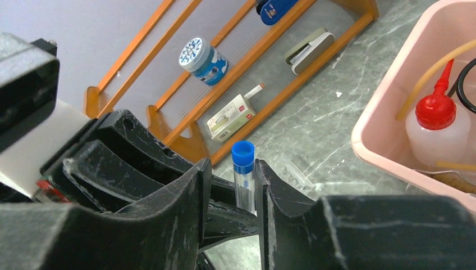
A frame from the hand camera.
If a crop mistakenly cut the part of the pink plastic bin at (445, 29) out of the photo, which half was removed, right or left? Format: JSON
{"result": "right"}
Would turning the camera right swing it toward or away from the pink plastic bin at (445, 29)? Format: JSON
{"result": "toward"}
Which side of the white stapler do I put my fingers on to slide it closer to the gripper, left or right, in the camera view? Format: JSON
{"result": "right"}
If the camera moved only as far as the blue-capped tube is away, would it still fall short of the white stapler? Format: JSON
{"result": "yes"}
